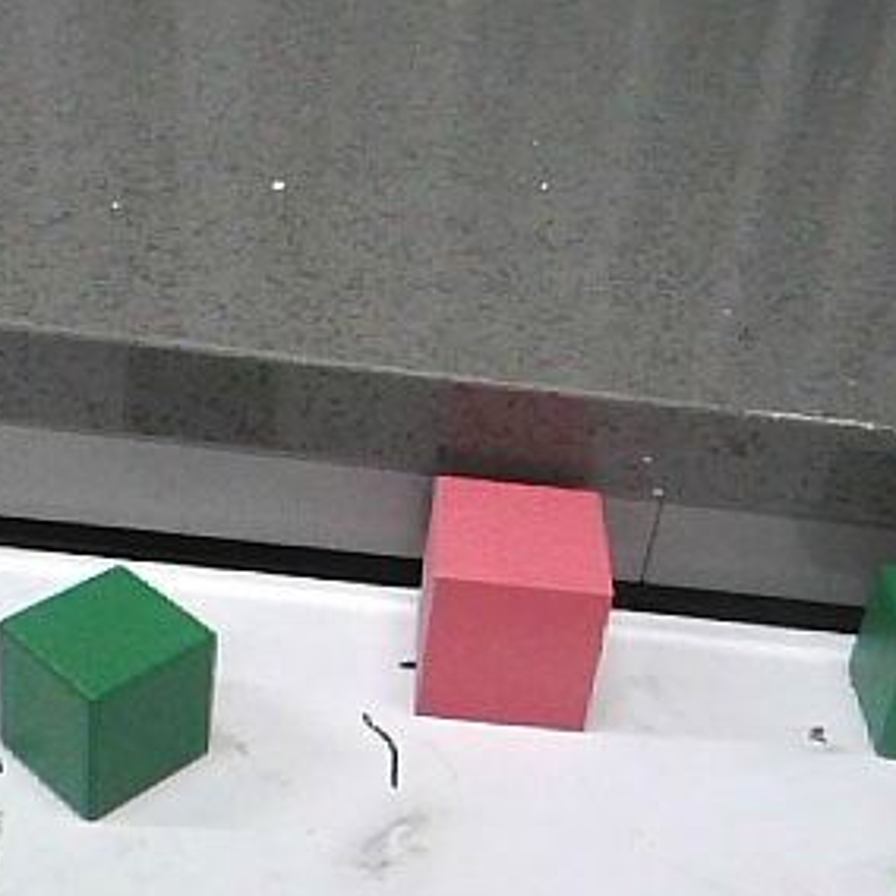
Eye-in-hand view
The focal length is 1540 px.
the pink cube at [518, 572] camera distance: 505 mm
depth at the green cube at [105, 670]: 458 mm
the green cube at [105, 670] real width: 75 mm
